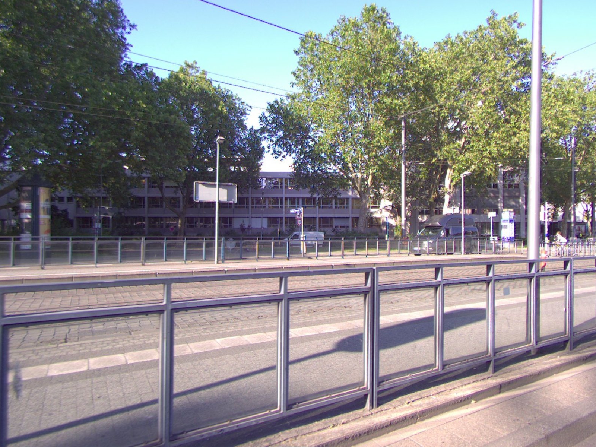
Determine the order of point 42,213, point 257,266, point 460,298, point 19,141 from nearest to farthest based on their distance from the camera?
point 460,298 → point 257,266 → point 19,141 → point 42,213

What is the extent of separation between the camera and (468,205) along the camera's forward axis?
59.7m

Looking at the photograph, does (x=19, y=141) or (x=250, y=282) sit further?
(x=19, y=141)

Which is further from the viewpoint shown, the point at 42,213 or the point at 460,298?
the point at 42,213

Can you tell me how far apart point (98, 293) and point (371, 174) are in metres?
32.1

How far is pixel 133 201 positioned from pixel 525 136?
188 feet

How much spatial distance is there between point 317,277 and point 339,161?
83.7 ft

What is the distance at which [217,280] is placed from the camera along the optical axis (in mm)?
10563

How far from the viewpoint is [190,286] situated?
371 inches

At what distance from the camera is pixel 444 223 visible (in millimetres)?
24039

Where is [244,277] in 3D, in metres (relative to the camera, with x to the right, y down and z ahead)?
(-1.67, 1.61, 11.35)

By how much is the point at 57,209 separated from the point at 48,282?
190 ft

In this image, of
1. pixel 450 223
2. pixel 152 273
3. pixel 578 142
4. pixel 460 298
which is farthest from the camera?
pixel 578 142

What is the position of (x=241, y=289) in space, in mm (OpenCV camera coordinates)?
(-1408, 1593, 9132)

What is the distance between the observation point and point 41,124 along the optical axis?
66.6ft

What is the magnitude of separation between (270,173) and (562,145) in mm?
40306

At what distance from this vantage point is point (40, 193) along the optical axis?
2113 cm

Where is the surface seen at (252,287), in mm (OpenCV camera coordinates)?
(-1187, 1603, 9640)

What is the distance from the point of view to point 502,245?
89.6ft

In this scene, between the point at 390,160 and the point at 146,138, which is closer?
the point at 146,138

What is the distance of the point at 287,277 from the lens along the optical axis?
11446mm

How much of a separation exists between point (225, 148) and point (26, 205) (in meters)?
26.1

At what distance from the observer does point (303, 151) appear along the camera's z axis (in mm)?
37513
